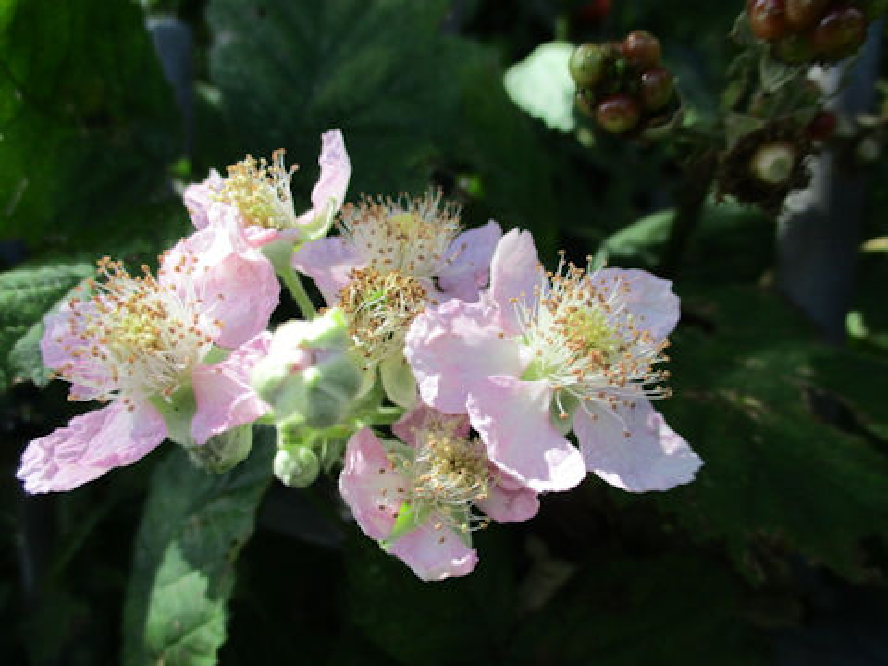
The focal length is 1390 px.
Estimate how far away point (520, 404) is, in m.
0.13
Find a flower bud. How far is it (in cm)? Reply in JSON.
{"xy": [309, 370], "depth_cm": 12.1}
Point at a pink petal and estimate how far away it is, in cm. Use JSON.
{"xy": [89, 448], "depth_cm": 13.3}
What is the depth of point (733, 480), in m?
0.15
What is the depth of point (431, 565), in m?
0.13
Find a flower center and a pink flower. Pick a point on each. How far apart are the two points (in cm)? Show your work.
Flower center: pixel (132, 337), depth ≈ 13.7 cm
Pink flower: pixel (557, 370), depth ≈ 13.8 cm
Offset in the image plane ≈ 4.2 cm
Depth offset = 13.8 − 13.7 = 0.1 cm
Straight-line distance = √(offset in the image plane² + depth offset²) = √(4.2² + 0.1²) = 4.2 cm
